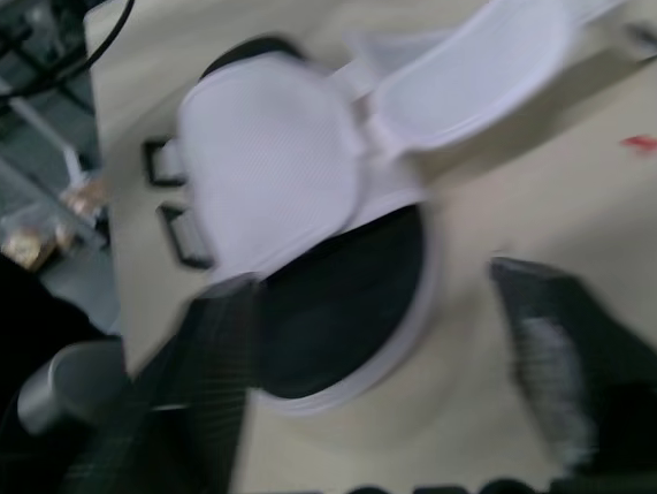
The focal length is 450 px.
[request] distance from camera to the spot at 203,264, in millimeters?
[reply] I'd estimate 191 millimeters.
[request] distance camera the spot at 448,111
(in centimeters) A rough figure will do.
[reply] Depth: 17 centimeters.
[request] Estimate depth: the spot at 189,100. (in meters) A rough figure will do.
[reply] About 0.21 meters from the camera.
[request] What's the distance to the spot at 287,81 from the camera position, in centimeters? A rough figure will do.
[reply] Estimated at 20 centimeters.
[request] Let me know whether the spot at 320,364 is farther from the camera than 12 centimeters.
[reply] Yes
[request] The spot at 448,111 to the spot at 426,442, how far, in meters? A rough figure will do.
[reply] I'd say 0.12 meters.
